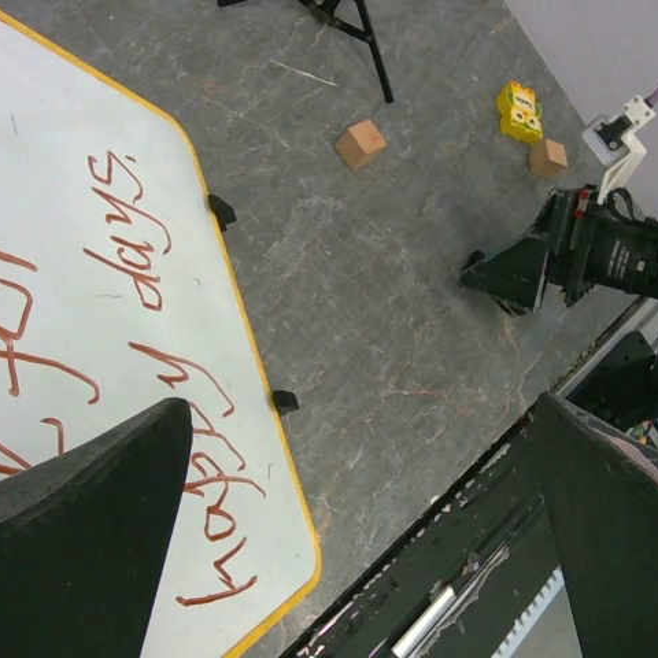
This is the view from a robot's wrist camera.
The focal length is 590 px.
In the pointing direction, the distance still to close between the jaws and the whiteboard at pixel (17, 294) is 3.6 inches.
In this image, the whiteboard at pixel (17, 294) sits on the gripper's left.
